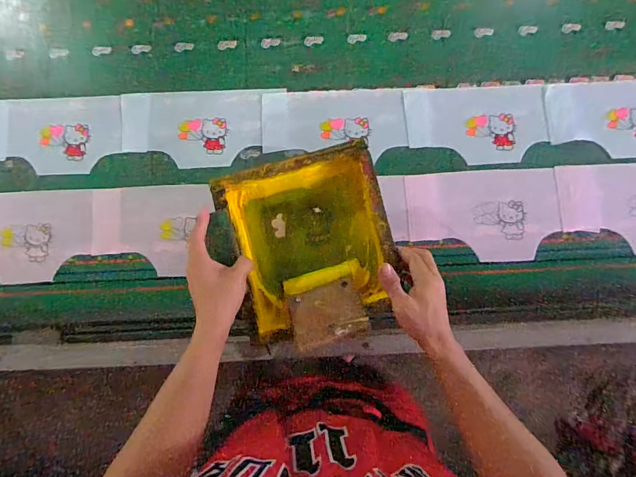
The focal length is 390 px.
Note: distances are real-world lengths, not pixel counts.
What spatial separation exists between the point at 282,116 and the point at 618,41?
59.5 cm

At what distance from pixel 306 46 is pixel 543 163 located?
0.452m

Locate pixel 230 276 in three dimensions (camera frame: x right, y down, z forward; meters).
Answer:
(-0.110, 0.048, 0.498)

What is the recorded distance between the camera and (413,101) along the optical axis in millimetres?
672

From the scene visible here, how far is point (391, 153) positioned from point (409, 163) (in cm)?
3.6

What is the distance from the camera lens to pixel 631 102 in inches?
26.07

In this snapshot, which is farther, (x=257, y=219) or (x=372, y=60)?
(x=372, y=60)

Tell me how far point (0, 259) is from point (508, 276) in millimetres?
800

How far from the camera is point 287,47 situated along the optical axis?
697 mm

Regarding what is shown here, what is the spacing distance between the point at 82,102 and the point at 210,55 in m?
0.238

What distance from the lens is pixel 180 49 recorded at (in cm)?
70.9

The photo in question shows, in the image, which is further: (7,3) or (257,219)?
(7,3)

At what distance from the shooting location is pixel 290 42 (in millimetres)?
697

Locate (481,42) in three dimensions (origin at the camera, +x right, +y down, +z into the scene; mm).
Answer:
(285, -341, 684)

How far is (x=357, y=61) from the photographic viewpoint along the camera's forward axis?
2.269ft

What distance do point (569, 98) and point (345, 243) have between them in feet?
1.509

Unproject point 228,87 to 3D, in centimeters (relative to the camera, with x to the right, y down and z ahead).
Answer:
(-16.0, -26.8, 69.9)

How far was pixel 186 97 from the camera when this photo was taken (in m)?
0.683

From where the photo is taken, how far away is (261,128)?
2.207ft

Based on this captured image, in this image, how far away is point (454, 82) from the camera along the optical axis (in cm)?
67.6
